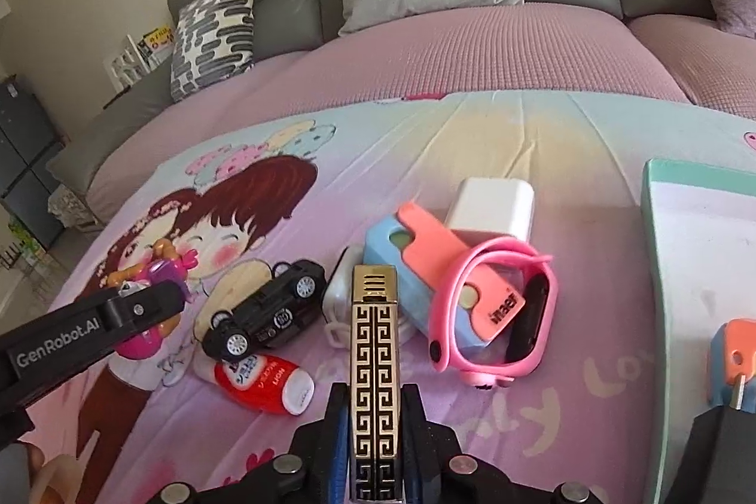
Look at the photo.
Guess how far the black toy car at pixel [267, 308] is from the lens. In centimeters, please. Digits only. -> 17.7
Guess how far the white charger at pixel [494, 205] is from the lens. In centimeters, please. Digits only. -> 16.7
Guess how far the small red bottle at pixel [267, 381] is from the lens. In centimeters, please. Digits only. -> 16.0
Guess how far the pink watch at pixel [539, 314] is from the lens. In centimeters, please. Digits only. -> 13.8
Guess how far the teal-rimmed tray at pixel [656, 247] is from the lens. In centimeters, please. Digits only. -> 11.2
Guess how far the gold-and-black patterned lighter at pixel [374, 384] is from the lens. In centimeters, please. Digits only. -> 11.0
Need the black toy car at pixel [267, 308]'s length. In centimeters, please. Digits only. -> 7.1
